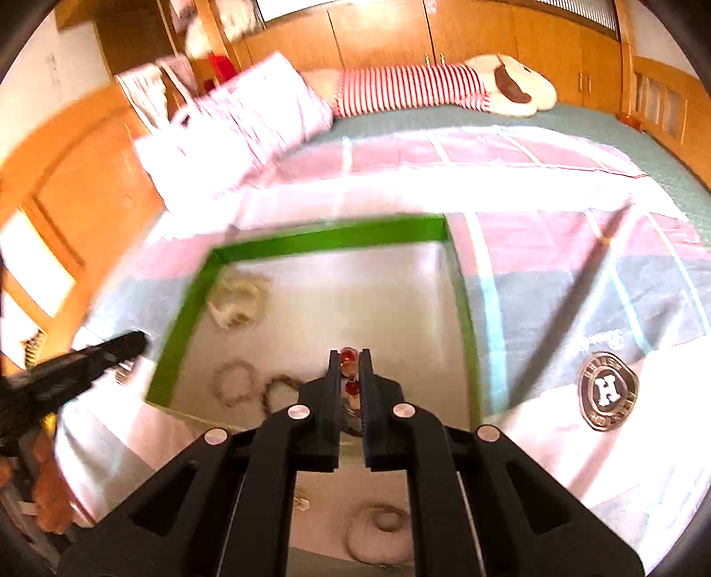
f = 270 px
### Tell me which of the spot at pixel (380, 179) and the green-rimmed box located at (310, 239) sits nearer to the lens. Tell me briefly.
The green-rimmed box located at (310, 239).

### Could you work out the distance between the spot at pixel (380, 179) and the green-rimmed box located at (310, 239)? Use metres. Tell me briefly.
0.251 m or so.

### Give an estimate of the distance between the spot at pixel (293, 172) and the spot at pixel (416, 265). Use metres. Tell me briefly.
Estimated: 0.416 m.

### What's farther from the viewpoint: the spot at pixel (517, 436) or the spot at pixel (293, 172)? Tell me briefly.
The spot at pixel (293, 172), I'd say.

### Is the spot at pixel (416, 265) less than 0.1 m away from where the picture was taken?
no

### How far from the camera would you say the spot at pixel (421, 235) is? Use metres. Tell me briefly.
Somewhere near 0.272 m.

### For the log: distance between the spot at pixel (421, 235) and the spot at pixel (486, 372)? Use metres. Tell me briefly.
I get 0.150 m.

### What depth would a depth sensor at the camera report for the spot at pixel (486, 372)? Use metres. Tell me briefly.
Estimated at 0.215 m.

